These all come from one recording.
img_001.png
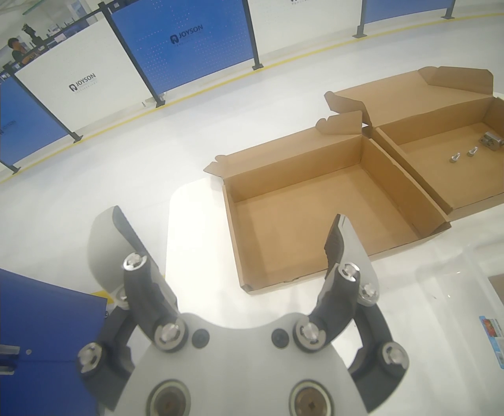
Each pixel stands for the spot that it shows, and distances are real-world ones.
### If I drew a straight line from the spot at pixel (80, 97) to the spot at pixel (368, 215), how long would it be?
About 3.79 metres.

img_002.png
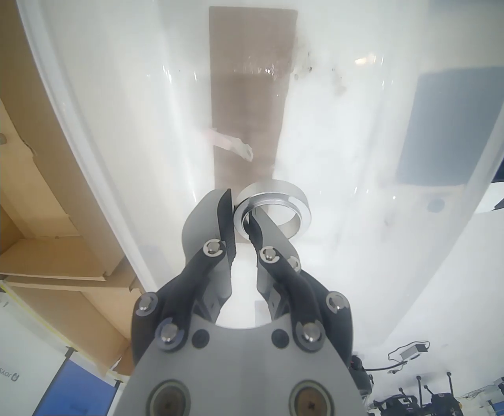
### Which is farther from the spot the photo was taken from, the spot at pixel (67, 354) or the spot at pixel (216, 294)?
The spot at pixel (67, 354).

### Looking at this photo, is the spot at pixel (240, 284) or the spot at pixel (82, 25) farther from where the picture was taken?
The spot at pixel (240, 284).

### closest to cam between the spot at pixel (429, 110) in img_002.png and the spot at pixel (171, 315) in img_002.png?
The spot at pixel (171, 315) in img_002.png.

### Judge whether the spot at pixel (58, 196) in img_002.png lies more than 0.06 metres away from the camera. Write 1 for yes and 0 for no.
1

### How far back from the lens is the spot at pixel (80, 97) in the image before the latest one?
About 2.55 metres.

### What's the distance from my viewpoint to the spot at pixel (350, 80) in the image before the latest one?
About 1.90 metres.

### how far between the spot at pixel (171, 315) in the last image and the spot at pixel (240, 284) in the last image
About 0.23 metres.

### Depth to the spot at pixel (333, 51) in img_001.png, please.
About 2.41 metres.

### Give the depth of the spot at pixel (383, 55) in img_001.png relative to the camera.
About 2.05 metres.

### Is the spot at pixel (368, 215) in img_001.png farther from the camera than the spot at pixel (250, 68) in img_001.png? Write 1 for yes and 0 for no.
0

